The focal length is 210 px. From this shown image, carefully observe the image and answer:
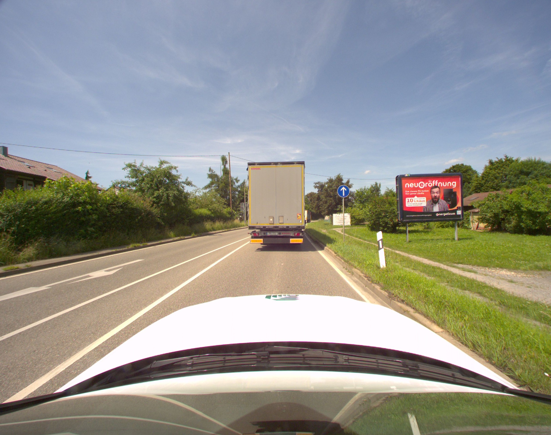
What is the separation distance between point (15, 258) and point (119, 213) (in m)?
4.54

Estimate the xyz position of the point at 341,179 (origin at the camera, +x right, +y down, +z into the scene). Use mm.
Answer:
(10641, -6281, 35236)

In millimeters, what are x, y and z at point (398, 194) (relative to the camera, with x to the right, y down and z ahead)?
(7241, -1336, 12557)

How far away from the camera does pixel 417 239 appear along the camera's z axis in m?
13.7

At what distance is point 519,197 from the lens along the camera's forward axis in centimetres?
1347

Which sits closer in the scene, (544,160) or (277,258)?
(277,258)

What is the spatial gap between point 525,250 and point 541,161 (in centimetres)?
4221

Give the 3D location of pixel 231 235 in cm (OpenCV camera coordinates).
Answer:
(-408, 166, 1766)

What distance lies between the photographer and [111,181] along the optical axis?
15.8 meters

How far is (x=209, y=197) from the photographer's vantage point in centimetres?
2666

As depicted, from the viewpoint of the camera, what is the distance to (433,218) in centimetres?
1231

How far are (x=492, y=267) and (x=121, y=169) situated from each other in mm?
21592

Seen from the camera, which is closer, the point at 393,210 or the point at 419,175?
the point at 419,175

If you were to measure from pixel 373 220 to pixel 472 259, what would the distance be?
430 inches

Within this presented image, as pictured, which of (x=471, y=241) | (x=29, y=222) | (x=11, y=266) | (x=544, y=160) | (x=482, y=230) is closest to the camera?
(x=11, y=266)

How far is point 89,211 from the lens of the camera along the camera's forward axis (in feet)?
31.4

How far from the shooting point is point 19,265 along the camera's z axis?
20.2 ft

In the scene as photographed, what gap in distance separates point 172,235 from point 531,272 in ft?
61.2

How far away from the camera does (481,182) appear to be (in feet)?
130

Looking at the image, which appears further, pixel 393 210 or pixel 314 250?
pixel 393 210

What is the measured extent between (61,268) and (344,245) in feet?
32.5

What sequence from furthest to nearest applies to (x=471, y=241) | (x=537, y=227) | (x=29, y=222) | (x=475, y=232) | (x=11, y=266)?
1. (x=475, y=232)
2. (x=537, y=227)
3. (x=471, y=241)
4. (x=29, y=222)
5. (x=11, y=266)

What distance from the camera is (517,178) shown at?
3399 cm
